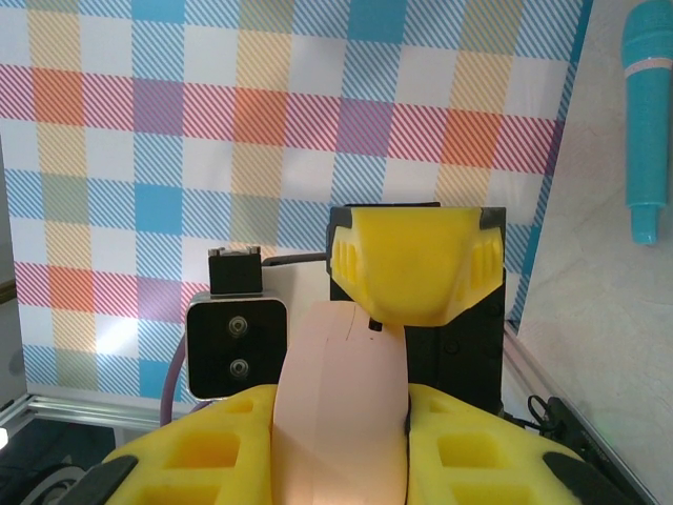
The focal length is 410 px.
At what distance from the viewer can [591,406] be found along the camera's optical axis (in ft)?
1.539

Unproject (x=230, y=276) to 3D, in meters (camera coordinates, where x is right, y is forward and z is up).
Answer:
(-0.043, 0.176, -0.009)

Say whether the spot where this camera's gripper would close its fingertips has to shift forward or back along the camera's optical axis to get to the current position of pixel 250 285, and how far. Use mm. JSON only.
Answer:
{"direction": "forward", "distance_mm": 85}

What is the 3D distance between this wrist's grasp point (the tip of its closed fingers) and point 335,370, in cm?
1.9

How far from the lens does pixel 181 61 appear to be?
0.674 meters

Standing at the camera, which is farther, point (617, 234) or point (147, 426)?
point (147, 426)

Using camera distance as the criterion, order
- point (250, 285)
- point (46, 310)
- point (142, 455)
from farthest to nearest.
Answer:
point (46, 310), point (250, 285), point (142, 455)

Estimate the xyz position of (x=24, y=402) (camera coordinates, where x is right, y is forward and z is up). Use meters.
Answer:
(-0.637, 0.850, -0.308)

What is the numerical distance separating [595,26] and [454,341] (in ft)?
1.981

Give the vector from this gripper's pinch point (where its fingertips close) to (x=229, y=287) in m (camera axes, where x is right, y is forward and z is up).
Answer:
(-0.045, 0.083, 0.021)

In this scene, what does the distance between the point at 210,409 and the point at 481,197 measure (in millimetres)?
690

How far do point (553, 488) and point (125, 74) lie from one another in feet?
2.639

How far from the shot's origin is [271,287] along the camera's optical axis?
0.617 ft

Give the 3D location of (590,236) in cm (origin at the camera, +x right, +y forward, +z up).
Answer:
(32.1, 50.9, 2.2)

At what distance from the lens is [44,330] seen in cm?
82.2

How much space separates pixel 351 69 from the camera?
0.660m

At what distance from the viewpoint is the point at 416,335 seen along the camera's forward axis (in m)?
0.164

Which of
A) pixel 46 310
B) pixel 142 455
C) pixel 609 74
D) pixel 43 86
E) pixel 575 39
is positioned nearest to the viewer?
pixel 142 455

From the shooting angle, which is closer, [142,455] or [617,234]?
[142,455]

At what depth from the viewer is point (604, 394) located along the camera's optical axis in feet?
1.479

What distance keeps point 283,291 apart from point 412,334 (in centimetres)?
6.1

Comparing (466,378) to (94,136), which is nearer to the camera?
(466,378)

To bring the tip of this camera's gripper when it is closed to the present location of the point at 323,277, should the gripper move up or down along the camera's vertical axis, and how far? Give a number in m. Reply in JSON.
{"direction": "up", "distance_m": 0.024}

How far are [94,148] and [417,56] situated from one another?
0.573 m

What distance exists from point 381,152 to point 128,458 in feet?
2.189

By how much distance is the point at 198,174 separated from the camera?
2.356ft

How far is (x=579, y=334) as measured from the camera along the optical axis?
50.9 cm
